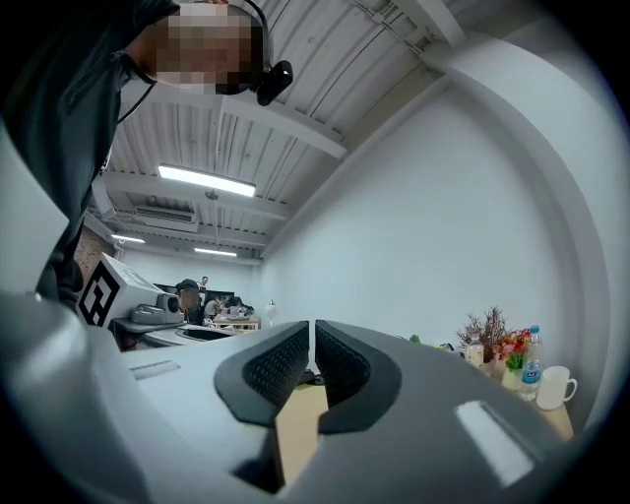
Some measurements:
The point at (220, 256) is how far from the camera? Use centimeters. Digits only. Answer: 402.5
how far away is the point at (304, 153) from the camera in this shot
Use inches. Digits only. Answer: 68.7
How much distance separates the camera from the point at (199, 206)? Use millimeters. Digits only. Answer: 2594
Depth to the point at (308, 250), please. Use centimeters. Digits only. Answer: 222.0
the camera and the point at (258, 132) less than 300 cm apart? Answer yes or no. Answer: yes
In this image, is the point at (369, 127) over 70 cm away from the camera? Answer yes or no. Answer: yes
